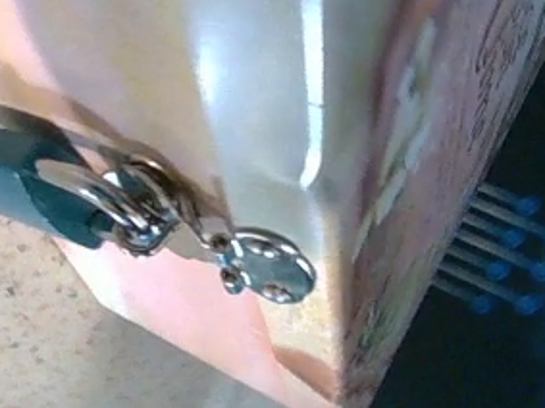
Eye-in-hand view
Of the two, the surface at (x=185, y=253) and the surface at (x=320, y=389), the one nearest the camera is the surface at (x=185, y=253).
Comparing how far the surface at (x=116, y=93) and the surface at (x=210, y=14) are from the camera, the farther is the surface at (x=116, y=93).
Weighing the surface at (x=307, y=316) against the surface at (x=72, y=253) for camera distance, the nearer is the surface at (x=307, y=316).
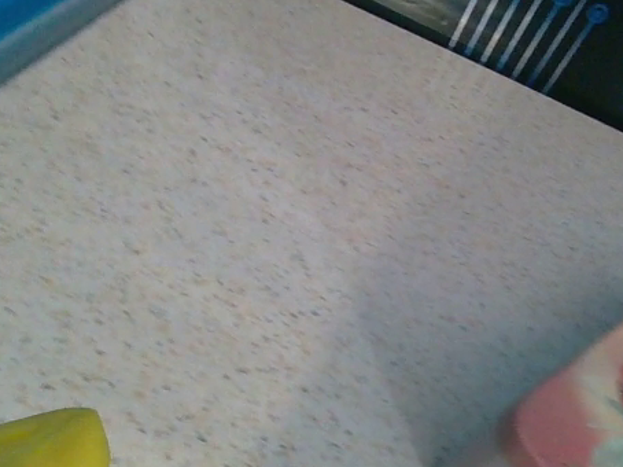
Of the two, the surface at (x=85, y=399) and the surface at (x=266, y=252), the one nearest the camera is the surface at (x=85, y=399).
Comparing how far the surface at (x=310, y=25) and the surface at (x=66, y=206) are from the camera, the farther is the surface at (x=310, y=25).
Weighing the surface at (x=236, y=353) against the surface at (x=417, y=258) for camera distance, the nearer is the surface at (x=236, y=353).
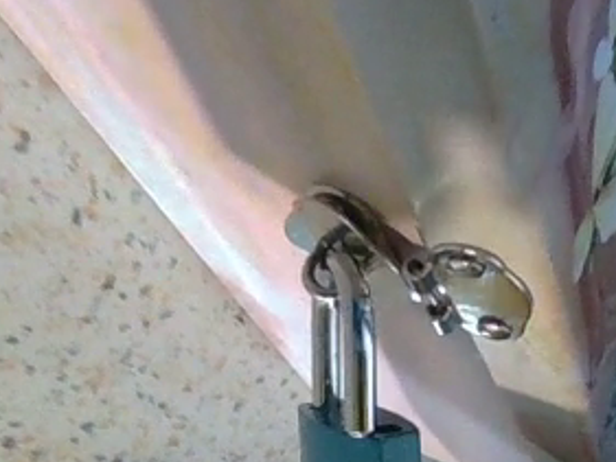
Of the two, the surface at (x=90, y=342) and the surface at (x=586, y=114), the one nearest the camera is the surface at (x=586, y=114).
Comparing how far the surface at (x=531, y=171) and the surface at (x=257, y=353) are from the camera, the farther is the surface at (x=257, y=353).
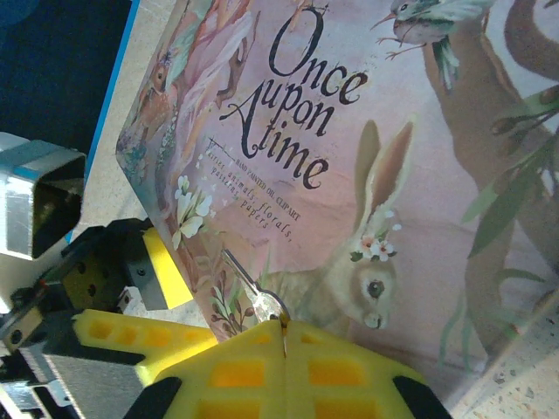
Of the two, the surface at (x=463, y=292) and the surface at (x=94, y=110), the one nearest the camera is the surface at (x=463, y=292).
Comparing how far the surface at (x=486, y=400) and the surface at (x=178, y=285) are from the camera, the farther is the surface at (x=178, y=285).
